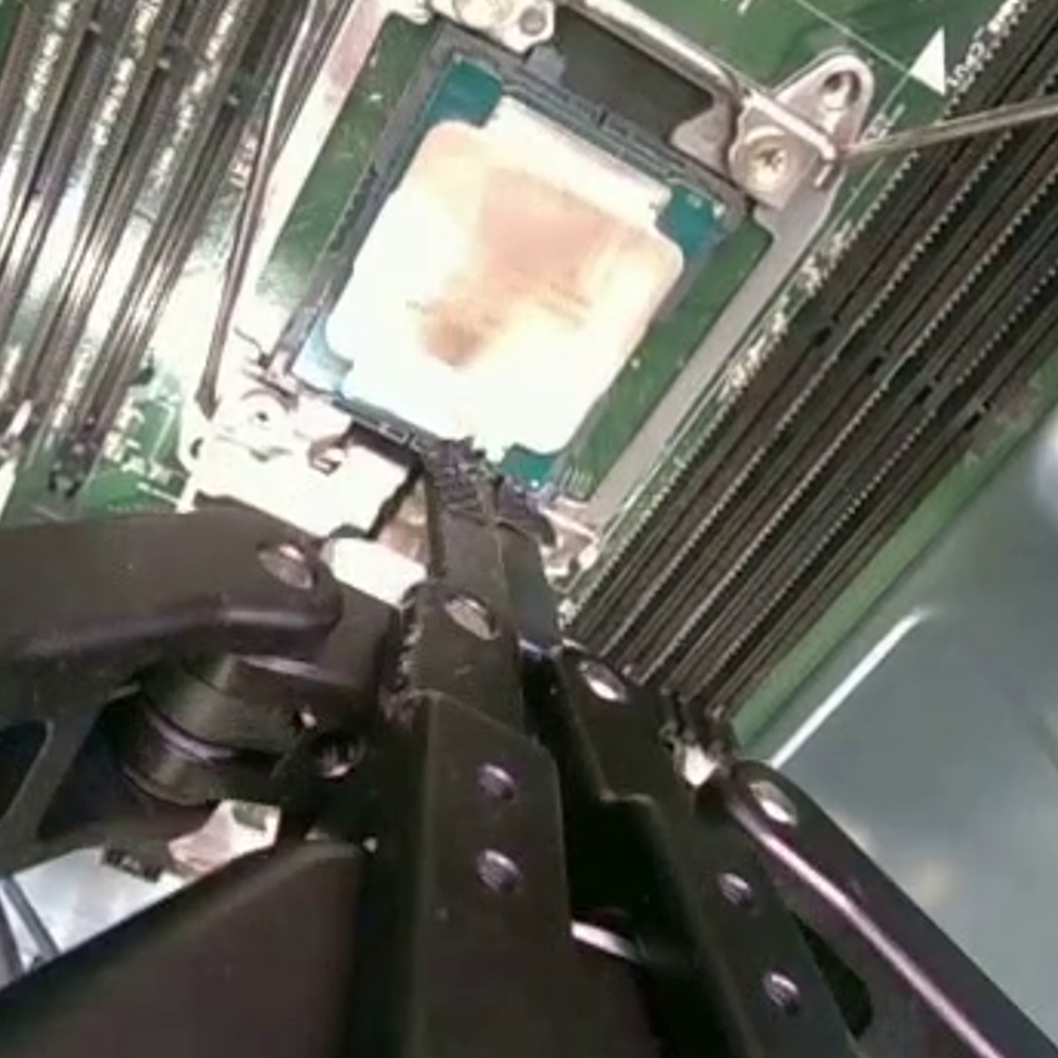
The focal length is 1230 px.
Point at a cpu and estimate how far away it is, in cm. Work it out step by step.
Position in the image: (518, 259)
Edges: (410, 435), (595, 126)
Size in pixels = sqrt((595 - 410)**2 + (435 - 126)**2) = 360 px
Real size ~ 5.3 cm
Distance from the camera = focal length * real size / size in pixels = 1230 * 5.3 / 360 = 18.1 cm
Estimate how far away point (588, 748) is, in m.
0.113
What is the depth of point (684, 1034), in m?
0.083
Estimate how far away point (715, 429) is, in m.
0.200
